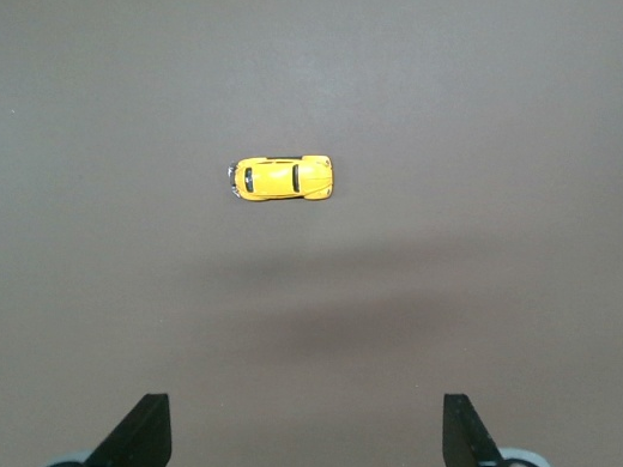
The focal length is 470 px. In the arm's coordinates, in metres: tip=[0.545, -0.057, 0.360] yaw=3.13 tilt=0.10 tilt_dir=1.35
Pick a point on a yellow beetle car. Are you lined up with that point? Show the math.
Yellow beetle car: at (258, 177)
Spot straight below the gripper: (335, 223)
Gap right in the picture ~ -0.080 m
Gap up in the picture ~ 0.056 m
Picture right, in the arm's axes = (cos(yaw), sin(yaw)) = (cos(3.13), sin(3.13)) = (-1.000, 0.012)
Picture up, in the arm's axes = (-sin(yaw), cos(yaw)) = (-0.012, -1.000)
Move = gap right * picture right + gap up * picture up = -0.080 * (-1.000, 0.012) + 0.056 * (-0.012, -1.000) = (0.079, -0.057) m
Target = tip + move = (0.545, -0.057) + (0.079, -0.057) = (0.624, -0.114) m
Distance to move = sqrt(0.079**2 + (-0.057)**2) = 0.097 m
Lined up (within 0.02 m)? 0.097 >= 0.02, so no
